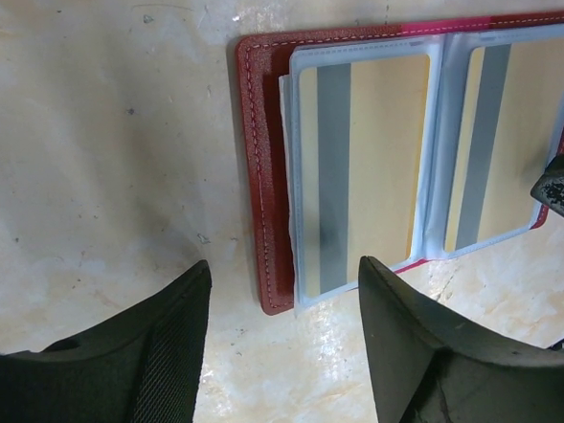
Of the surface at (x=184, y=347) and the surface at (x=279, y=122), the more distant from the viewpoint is the surface at (x=279, y=122).
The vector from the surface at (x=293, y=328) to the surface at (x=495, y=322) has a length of 138 mm.
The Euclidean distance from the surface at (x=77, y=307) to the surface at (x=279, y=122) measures 92 mm.
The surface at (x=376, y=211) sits 160 mm from the camera.
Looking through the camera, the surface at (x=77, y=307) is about 140 mm away.
